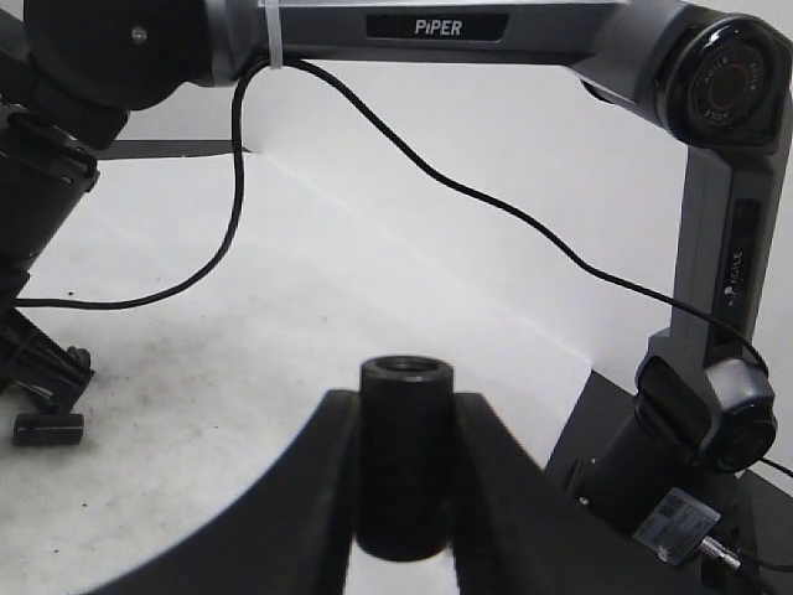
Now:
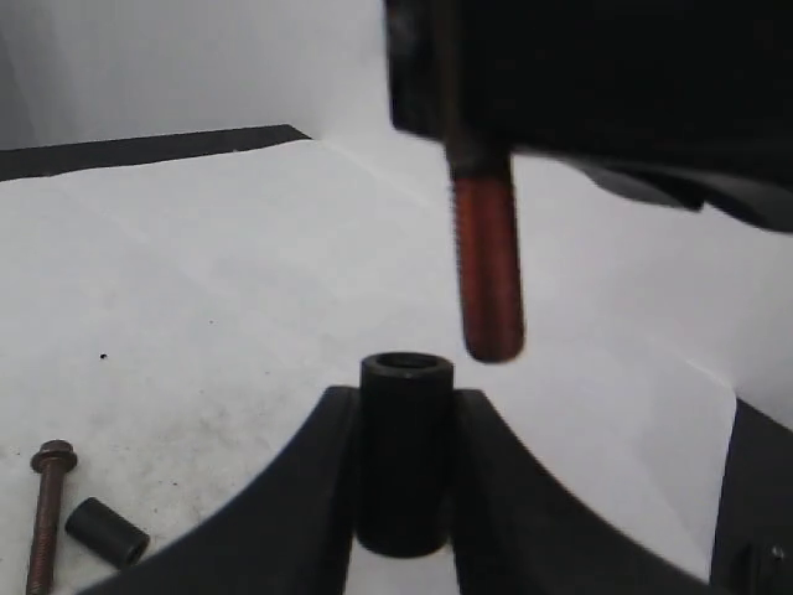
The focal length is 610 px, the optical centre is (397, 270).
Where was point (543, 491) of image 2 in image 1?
on the gripper
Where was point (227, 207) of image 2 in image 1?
[175, 199]
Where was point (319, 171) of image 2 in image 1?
[256, 178]
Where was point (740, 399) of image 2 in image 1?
[594, 370]
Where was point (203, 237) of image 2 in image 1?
[155, 219]
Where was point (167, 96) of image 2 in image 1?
hidden
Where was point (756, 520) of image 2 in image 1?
[588, 446]
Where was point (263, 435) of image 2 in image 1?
[201, 357]
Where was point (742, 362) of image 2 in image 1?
[596, 340]
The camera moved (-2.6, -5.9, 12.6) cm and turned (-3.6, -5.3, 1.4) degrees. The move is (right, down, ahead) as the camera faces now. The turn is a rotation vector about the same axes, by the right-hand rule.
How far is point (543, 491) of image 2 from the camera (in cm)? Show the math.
Match in image 1: it moves with the camera, so can't triangulate
Depth by eye ~ 8.1 cm
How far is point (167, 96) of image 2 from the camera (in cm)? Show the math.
Match in image 1: hidden, so can't triangulate
Depth by eye ~ 91.5 cm
